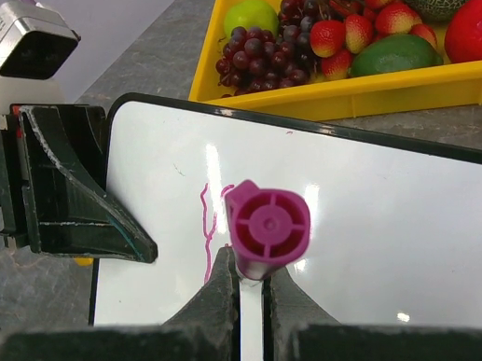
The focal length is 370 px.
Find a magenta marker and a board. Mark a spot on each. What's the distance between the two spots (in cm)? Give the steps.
Magenta marker: at (267, 218), depth ≈ 6.4 cm
Board: at (433, 234), depth ≈ 16.1 cm
Difference across the image ≈ 7.6 cm
Depth difference = 16.1 − 6.4 = 9.7 cm
Distance = √(difference across the image² + depth difference²) = √(7.6² + 9.7²) = 12.3 cm
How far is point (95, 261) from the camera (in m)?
0.281
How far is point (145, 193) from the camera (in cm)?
24.7
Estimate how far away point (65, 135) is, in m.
0.244
